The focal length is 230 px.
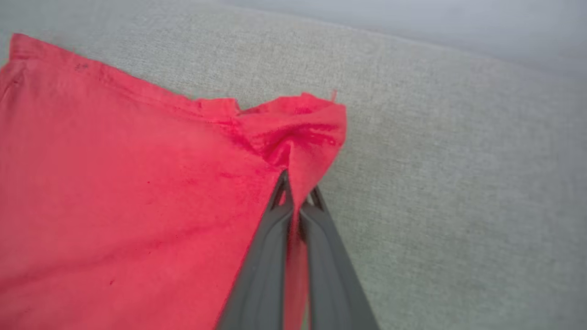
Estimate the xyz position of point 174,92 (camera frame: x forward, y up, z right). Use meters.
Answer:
(0.176, 0.058, -0.095)

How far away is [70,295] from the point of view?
0.462 ft

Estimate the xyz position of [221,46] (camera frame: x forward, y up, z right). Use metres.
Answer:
(0.185, 0.100, -0.060)

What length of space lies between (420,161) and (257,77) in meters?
0.134

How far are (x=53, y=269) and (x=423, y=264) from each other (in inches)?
9.74

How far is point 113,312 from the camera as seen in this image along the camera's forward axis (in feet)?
0.446

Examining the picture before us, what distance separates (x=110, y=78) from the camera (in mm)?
184

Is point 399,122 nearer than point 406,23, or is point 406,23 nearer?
point 399,122

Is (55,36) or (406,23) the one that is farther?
(406,23)

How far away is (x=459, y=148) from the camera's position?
15.3cm

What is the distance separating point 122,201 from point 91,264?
0.045 m

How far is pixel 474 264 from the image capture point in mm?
136

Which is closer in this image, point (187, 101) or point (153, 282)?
point (153, 282)

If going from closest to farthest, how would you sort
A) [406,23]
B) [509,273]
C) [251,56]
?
[509,273] < [251,56] < [406,23]

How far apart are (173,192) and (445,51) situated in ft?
0.766

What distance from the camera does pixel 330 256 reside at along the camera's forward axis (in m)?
0.066

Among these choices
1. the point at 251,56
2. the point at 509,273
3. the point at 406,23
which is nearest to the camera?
the point at 509,273

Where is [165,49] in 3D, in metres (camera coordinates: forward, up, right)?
(0.188, 0.100, -0.110)

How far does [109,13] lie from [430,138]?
1.017 ft

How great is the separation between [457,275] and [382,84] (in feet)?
0.451

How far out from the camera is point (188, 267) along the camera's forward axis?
140mm

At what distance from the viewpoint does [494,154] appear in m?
0.151

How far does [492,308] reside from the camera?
13.0cm
